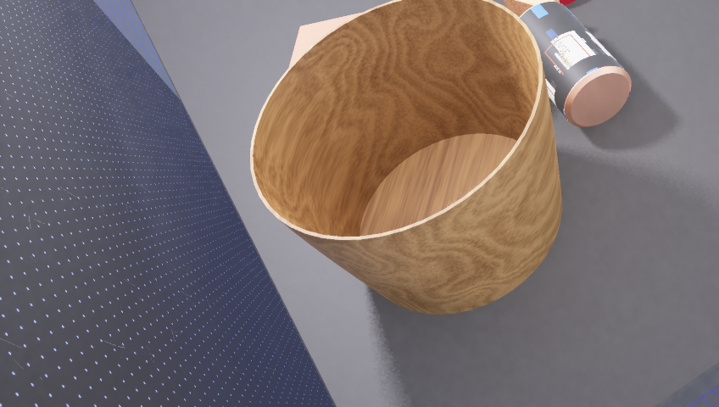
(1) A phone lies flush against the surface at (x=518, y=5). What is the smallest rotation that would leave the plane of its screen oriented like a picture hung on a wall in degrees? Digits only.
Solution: 1
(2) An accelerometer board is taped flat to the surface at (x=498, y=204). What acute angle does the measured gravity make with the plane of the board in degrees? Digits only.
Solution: 8
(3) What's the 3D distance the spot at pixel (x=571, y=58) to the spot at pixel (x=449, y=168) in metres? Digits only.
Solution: 0.155
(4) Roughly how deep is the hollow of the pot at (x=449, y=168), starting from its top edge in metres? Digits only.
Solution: 0.161
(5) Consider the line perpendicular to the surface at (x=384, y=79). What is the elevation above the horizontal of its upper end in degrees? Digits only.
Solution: 9
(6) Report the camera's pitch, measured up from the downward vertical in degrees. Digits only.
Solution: 44
